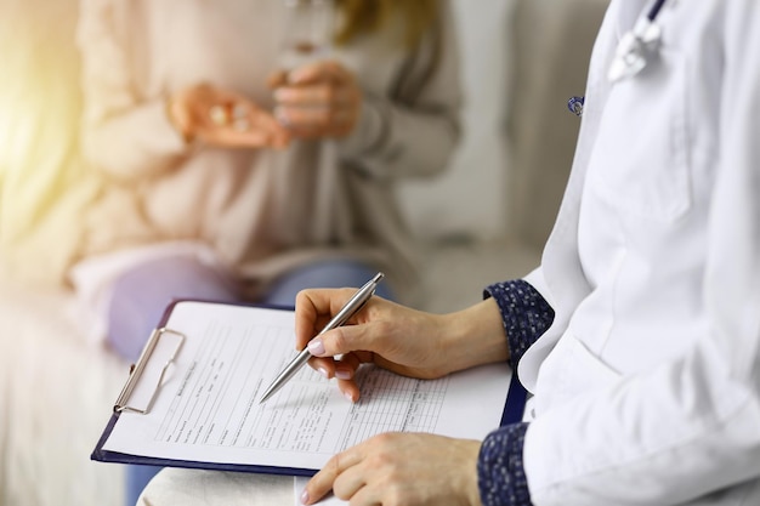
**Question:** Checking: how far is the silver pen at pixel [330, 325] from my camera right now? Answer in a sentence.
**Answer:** That's 1.150 metres.

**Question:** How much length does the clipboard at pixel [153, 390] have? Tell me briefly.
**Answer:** close to 0.287 metres

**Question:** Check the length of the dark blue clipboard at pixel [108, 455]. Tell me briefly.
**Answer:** 0.300 metres end to end.

